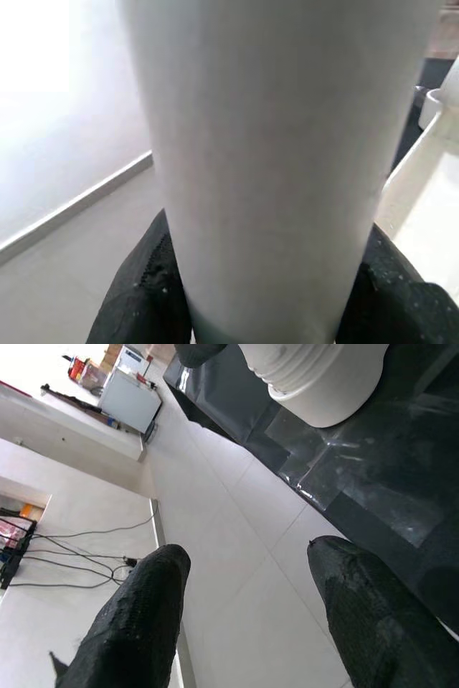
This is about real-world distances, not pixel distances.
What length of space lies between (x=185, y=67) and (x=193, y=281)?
4.3 centimetres

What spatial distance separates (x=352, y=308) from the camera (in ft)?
0.20

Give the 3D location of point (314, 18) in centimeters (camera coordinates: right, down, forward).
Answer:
(1.3, -2.3, 4.5)

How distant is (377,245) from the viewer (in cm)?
7.0

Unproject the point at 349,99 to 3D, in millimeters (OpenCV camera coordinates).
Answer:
(20, -11, 49)

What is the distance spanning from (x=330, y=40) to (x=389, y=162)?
0.03 metres

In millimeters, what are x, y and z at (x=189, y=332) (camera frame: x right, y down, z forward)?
(-9, 39, 68)

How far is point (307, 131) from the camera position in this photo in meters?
0.05

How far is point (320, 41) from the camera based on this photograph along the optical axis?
0.05 m

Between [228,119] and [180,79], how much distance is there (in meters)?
0.01

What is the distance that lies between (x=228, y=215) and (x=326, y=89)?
3.0 cm

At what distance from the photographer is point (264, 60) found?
0.158 feet

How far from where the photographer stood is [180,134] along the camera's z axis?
0.06m

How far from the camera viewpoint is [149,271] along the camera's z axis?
0.07 meters

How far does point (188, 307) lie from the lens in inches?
2.52

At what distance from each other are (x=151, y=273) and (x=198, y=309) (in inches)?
0.55

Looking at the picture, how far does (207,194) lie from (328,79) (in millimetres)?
32

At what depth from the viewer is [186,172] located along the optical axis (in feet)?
0.20
